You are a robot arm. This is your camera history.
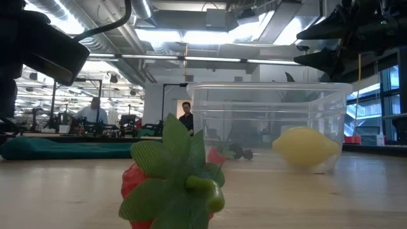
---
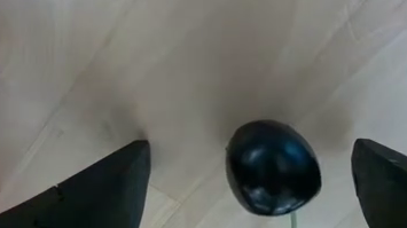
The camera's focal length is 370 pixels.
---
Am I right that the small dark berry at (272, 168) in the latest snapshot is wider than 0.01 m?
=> yes
